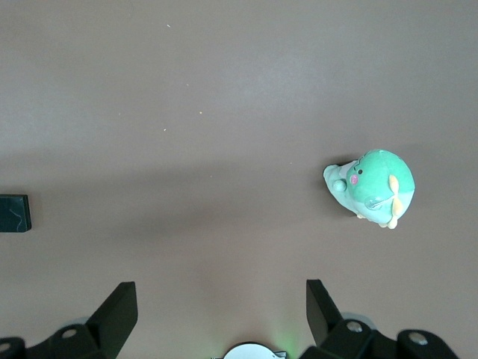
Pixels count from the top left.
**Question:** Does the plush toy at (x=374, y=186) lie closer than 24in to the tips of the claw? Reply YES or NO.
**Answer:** YES.

